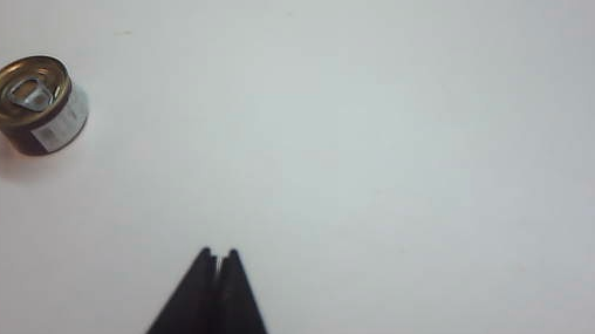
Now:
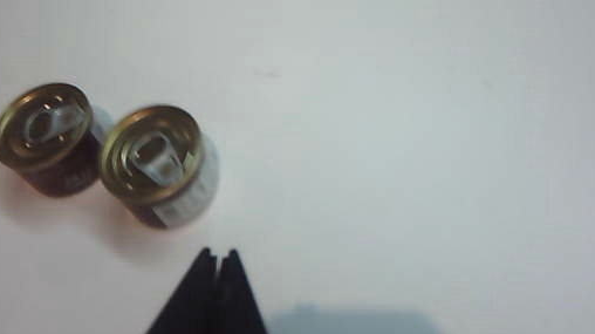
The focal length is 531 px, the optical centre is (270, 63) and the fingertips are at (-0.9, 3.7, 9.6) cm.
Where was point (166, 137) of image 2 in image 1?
[39, 78]
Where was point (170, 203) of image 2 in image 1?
[46, 124]
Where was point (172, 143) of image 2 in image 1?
[44, 82]
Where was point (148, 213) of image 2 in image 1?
[29, 141]
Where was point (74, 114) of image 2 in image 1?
out of view
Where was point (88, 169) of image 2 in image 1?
out of view
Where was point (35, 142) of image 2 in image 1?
out of view
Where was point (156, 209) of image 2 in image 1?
[34, 131]
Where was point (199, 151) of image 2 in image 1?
[67, 83]
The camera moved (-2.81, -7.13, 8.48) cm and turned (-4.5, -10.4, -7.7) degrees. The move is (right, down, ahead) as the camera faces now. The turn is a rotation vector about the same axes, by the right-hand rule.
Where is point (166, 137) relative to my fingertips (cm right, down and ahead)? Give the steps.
In image 1: (39, 78)
Lens distortion: small
Without the rotation = (39, 78) rotated by (4.5, 10.4, 7.7) degrees = (148, 13)
Shift in y = 13 − 137 = -124 px
Pixels from centre = 13 − 63 = -50 px
Depth = (focal length × move down − pixels from centre × move ahead) ÷ shift = (531 × (-7.13) − (-50) × 8.48) ÷ (-124) = (-3786.03 − (-424)) ÷ (-124) = -3362.03 ÷ (-124) = 27.1 cm
Right of the camera = (x − centre x) × depth ÷ focal length = (166 − 270) × 27.1 ÷ 531 = -5.3 cm
Down from the camera = (y − centre y) × depth ÷ focal length = (137 − 63) × 27.1 ÷ 531 = 3.8 cm
From the fingertips = (right, down, depth) − fingertips = (-5.3, 3.8, 27.1) − (-0.9, 3.7, 9.6) = (-4.4, 0.1, 17.5) cm
Would closing now pinch that exact spot? no
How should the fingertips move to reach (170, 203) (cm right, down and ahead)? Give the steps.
In image 1: (46, 124)
Lens distortion: small
Without the rotation = (46, 124) rotated by (4.5, 10.4, 7.7) degrees = (150, 57)
Shift in y = 57 − 203 = -146 px
Pixels from centre = 57 − 63 = -6 px
Depth = (focal length × move down − pixels from centre × move ahead) ÷ shift = (531 × (-7.13) − (-6) × 8.48) ÷ (-146) = (-3786.03 − (-50.88)) ÷ (-146) = -3735.15 ÷ (-146) = 25.6 cm
Right of the camera = (x − centre x) × depth ÷ focal length = (170 − 270) × 25.6 ÷ 531 = -4.8 cm
Down from the camera = (y − centre y) × depth ÷ focal length = (203 − 63) × 25.6 ÷ 531 = 6.7 cm
From the fingertips = (right, down, depth) − fingertips = (-4.8, 6.7, 25.6) − (-0.9, 3.7, 9.6) = (-3.9, 3.0, 16.0) cm
Would closing now pinch that exact spot? no
